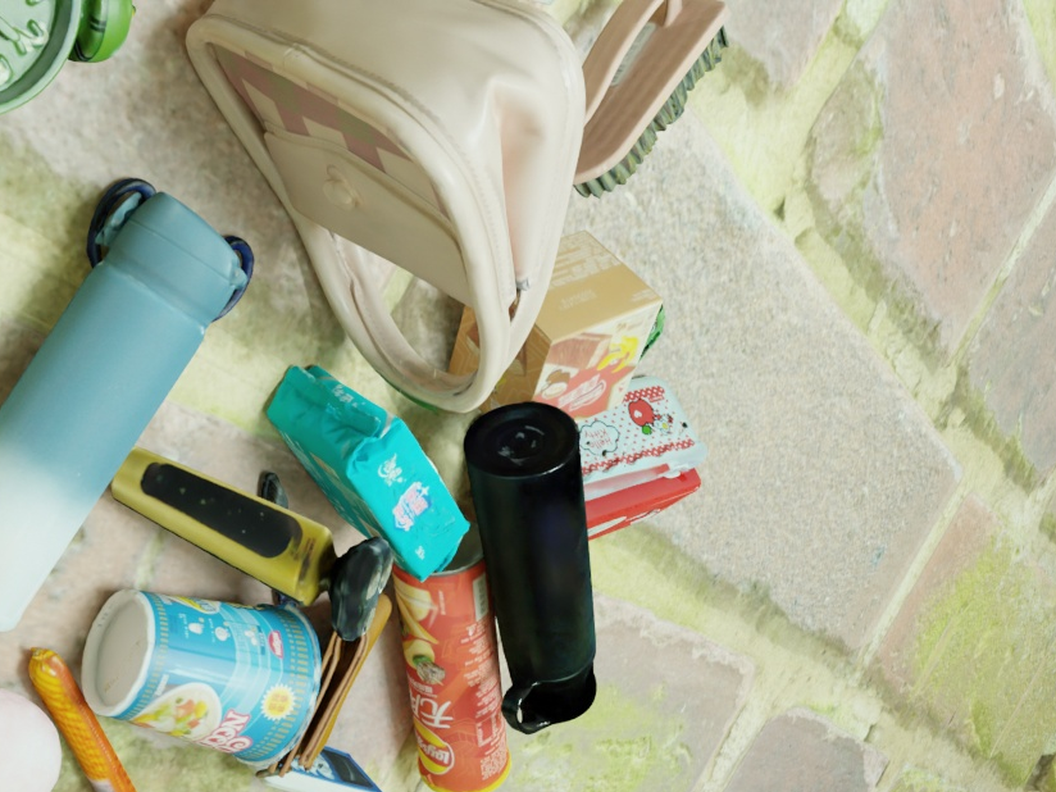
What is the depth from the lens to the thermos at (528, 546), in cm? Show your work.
Edges: (515, 403), (561, 723)
True span parallel to the image plane ≈ 20.7 cm
Apparent span = √((561 - 515)² + (723 - 403)²) = 323 px
Focal length ≈ 1180 px
Depth = focal length × true span / apparent span = 1180 × 20.7 / 323 = 75.6 cm
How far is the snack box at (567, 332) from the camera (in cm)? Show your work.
Edges: (480, 409), (648, 285)
True span parallel to the image plane ≈ 13.2 cm
Apparent span = √((648 - 480)² + (409 - 285)²) = 209 px
Depth = focal length × true span / apparent span = 1180 × 13.2 / 209 = 74.5 cm
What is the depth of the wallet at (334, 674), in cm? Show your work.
Edges: (381, 595), (292, 769)
True span parallel to the image plane ≈ 12.4 cm
Apparent span = √((381 - 292)² + (769 - 595)²) = 195 px
Depth = focal length × true span / apparent span = 1180 × 12.4 / 195 = 75.0 cm
